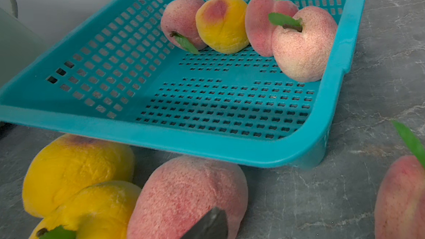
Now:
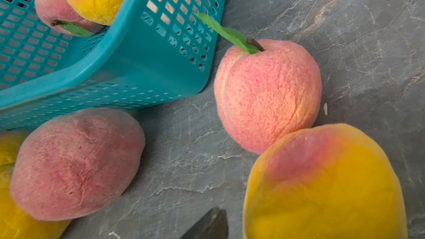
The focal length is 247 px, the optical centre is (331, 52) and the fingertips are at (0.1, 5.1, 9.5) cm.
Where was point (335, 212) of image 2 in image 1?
out of view
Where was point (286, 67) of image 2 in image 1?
out of view
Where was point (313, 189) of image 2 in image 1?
out of view
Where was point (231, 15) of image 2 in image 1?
[347, 87]
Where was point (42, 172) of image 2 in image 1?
[170, 226]
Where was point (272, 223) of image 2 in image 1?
out of view
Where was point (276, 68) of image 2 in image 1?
out of view
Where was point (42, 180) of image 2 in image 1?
[168, 236]
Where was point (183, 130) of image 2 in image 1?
[287, 206]
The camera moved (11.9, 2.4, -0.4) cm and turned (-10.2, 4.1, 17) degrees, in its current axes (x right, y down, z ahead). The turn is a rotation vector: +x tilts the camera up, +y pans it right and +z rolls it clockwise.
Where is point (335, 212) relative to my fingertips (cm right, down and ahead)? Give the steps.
Match in image 1: out of view, so can't triangulate
Depth by eye ≈ 9.1 cm
Right of the camera ≈ 0.1 cm
Down from the camera ≈ 5.5 cm
From the fingertips = (right, down, depth) − fingertips = (0.1, 5.5, 9.1) − (0.1, 5.1, 9.5) = (0.0, 0.4, -0.4) cm
Between the fingers? yes
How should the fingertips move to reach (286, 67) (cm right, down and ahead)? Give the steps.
Match in image 1: out of view, so can't triangulate
Depth by eye ≈ 15.0 cm
Right of the camera = (x − centre x) × depth ÷ focal length = (286 − 331) × 15.0 ÷ 247 = -2.7 cm
Down from the camera = (y − centre y) × depth ÷ focal length = (67 − 52) × 15.0 ÷ 247 = 0.9 cm
From the fingertips = (right, down, depth) − fingertips = (-2.7, 0.9, 15.0) − (0.1, 5.1, 9.5) = (-2.8, -4.2, 5.5) cm
Between the fingers? no
